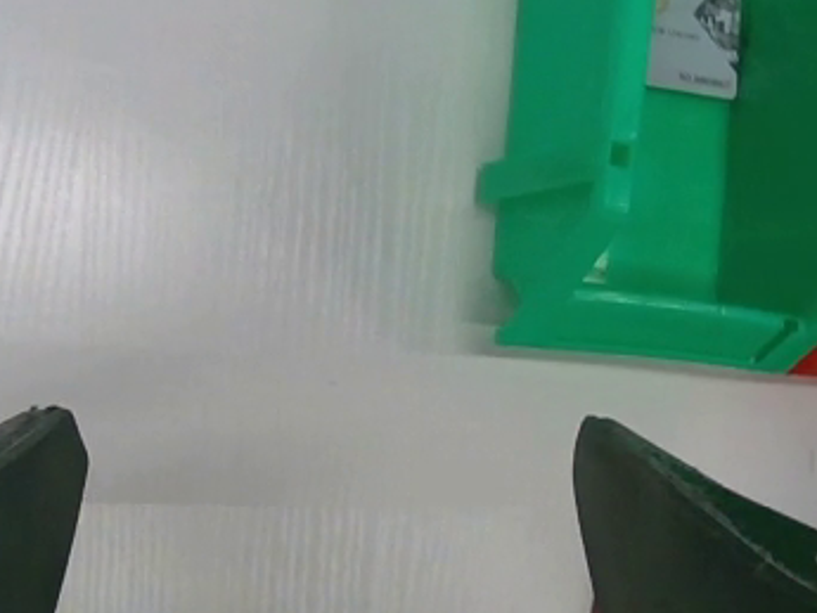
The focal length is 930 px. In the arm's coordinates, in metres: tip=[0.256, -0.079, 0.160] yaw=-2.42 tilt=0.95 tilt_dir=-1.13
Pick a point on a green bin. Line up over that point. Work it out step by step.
Green bin: pixel (671, 223)
Going straight down, the gripper lands at: (169, 377)
Offset right in the image ≈ 0.192 m
Offset up in the image ≈ 0.058 m
Image right, in the arm's axes = (cos(yaw), sin(yaw)) = (cos(-2.42), sin(-2.42)) = (-0.751, -0.661)
Image up, in the arm's axes = (-sin(yaw), cos(yaw)) = (0.661, -0.751)
Move = offset right × image right + offset up × image up = 0.192 × (-0.751, -0.661) + 0.058 × (0.661, -0.751) = (-0.106, -0.170) m
Target = tip + move = (0.256, -0.079) + (-0.106, -0.170) = (0.150, -0.249) m
Distance to move = √((-0.106)² + (-0.170)²) = 0.200 m
Already lined up (within 0.02 m)? 0.200 ≥ 0.02, so no
